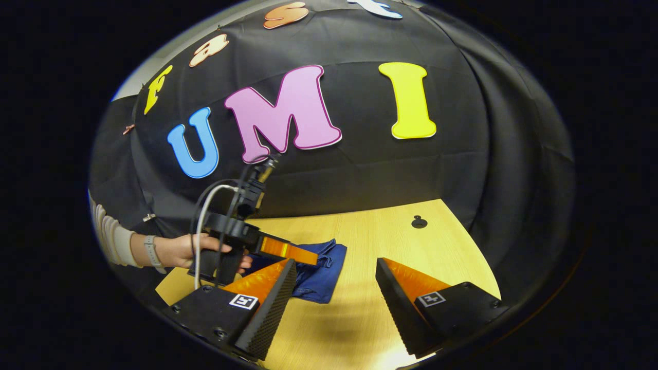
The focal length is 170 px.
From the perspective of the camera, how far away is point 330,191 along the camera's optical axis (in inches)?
22.81

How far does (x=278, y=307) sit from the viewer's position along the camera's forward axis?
0.258 feet

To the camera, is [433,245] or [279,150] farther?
[279,150]

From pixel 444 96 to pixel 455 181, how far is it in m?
0.348

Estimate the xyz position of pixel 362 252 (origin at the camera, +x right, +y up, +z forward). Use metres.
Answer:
(0.089, -0.201, 0.424)

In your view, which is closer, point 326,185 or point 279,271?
point 279,271

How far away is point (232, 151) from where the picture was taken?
514mm

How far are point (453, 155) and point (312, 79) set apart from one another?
536mm

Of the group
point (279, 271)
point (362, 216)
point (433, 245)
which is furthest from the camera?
point (362, 216)

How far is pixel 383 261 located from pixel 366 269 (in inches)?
10.87

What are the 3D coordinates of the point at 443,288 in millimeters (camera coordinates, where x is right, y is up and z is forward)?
(75, -74, 69)

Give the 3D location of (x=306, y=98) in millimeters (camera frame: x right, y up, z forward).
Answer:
(-72, 304, 420)

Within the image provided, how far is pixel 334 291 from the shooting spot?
309 millimetres

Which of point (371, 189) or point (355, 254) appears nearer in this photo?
point (355, 254)

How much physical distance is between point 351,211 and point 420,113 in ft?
1.549

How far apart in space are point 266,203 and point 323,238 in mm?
299

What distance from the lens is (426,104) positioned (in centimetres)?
38.5

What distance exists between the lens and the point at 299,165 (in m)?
0.531

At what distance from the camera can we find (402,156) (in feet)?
1.569

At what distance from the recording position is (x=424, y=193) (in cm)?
54.0

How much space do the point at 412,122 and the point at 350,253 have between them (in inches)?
18.79

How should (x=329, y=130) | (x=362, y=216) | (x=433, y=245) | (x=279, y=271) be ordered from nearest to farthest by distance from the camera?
(x=279, y=271)
(x=433, y=245)
(x=329, y=130)
(x=362, y=216)

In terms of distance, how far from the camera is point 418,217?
497 millimetres
